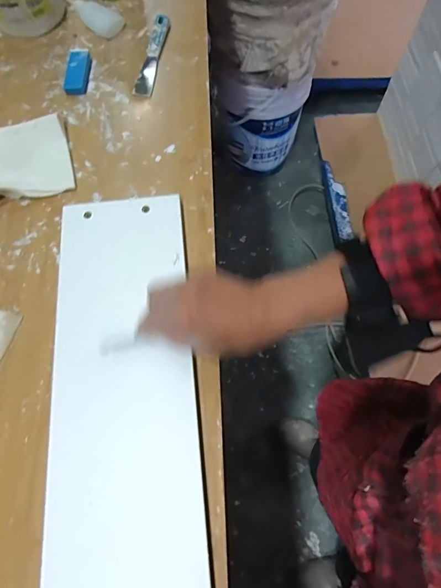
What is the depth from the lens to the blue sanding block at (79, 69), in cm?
51.4
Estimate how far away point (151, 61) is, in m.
0.51
